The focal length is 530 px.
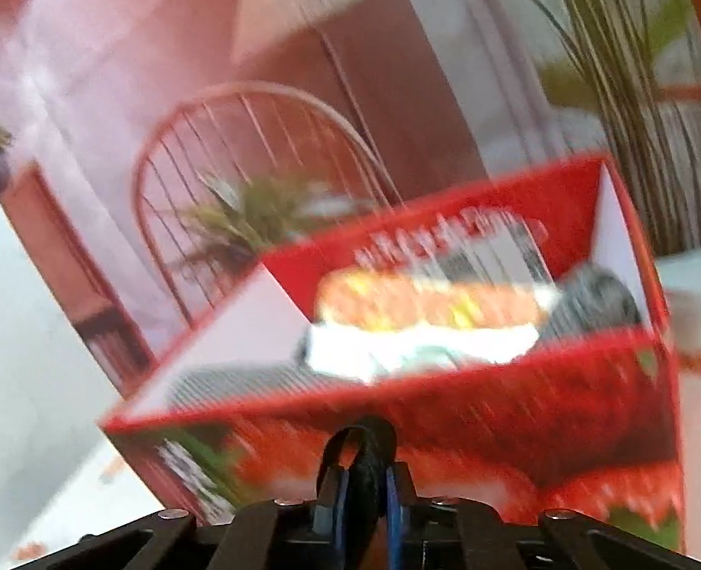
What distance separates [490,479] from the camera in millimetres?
196

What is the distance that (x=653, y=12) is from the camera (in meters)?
0.416

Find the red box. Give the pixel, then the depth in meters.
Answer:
(533, 425), 0.175 meters

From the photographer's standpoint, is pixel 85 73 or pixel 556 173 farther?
pixel 85 73

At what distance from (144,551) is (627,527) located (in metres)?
0.198

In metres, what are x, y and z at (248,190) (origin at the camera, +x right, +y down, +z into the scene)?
(-0.136, -0.128, 0.694)

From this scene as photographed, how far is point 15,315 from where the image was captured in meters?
1.068

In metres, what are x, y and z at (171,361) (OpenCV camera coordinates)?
(-0.127, 0.052, 0.356)

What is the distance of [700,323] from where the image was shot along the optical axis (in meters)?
0.319

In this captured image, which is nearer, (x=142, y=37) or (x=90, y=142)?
(x=142, y=37)

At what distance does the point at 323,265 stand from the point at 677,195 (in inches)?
15.34

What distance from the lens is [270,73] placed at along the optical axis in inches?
23.64

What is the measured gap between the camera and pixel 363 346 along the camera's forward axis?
30.5cm

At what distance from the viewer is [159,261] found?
811 mm

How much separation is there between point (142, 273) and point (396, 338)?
0.653 meters

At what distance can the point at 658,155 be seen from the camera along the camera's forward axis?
1.596 feet

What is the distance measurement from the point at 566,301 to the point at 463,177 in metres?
0.435

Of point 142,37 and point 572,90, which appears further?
point 142,37

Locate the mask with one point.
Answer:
(358, 449)
